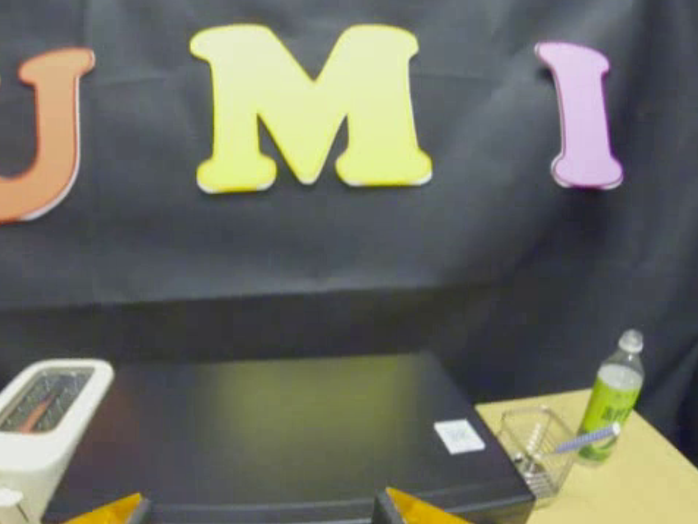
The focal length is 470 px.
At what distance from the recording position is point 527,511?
0.832 feet

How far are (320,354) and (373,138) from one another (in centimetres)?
38.9

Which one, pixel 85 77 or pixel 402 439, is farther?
pixel 85 77

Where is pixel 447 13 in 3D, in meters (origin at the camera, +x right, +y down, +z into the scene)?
(0.188, -0.490, 0.687)

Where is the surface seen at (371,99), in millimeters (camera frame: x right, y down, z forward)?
(43, -289, 691)

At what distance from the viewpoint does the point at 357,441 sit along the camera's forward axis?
0.316 meters

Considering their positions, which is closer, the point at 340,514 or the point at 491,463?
the point at 340,514

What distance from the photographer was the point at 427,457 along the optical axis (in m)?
0.297

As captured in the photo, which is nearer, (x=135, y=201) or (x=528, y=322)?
(x=135, y=201)

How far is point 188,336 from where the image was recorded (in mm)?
665

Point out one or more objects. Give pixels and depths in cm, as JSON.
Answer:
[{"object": "toaster oven", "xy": [277, 444], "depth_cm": 30.7}]

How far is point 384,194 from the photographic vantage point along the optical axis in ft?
2.346

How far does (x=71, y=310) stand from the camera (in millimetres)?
612

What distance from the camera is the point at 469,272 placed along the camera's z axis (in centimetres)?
75.5

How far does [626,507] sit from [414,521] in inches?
20.74

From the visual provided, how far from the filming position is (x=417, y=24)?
684mm

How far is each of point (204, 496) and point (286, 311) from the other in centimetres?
45.9

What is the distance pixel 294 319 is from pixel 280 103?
373mm
